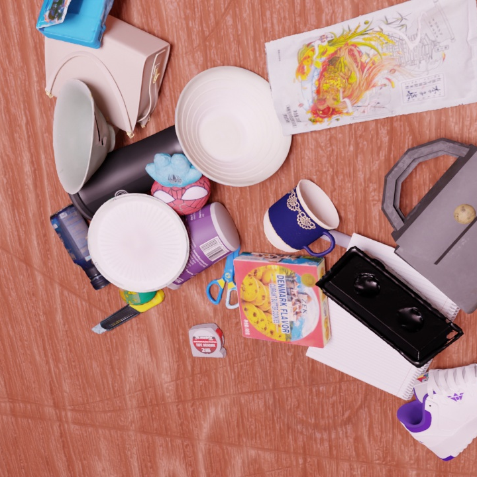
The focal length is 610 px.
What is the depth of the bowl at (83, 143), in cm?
92.7
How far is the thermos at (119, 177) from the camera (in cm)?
97.6
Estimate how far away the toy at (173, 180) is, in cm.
89.8
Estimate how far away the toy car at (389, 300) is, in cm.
86.7
